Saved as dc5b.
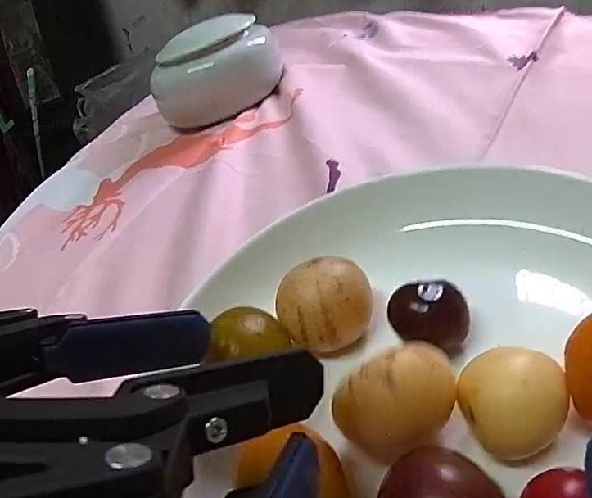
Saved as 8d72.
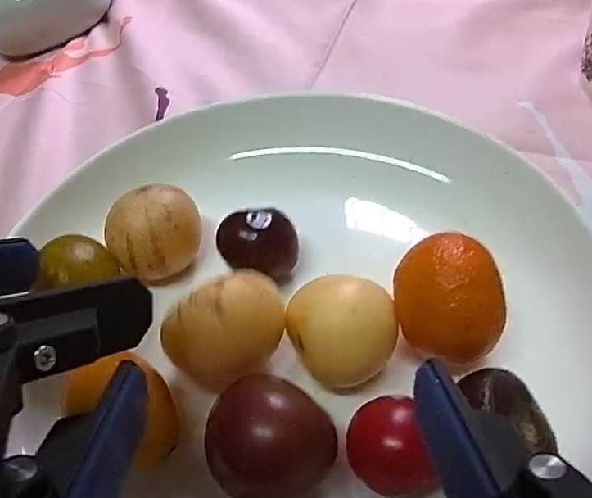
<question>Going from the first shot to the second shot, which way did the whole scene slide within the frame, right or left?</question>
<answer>left</answer>
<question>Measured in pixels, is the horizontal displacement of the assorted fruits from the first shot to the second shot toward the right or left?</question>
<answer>left</answer>
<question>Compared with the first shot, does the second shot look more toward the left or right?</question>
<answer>right</answer>
